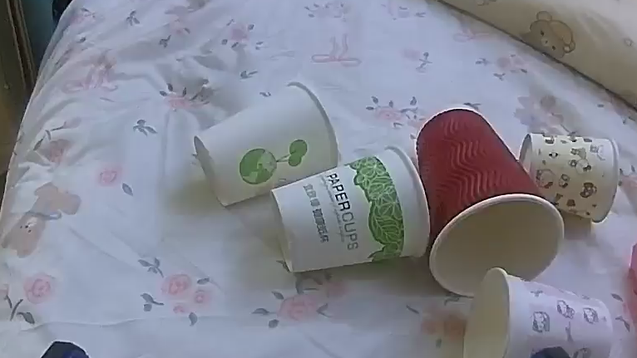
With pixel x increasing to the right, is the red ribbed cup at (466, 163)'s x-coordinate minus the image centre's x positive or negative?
positive
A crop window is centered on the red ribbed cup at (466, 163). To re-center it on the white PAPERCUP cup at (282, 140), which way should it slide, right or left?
left
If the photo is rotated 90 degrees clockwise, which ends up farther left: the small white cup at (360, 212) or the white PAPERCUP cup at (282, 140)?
the small white cup
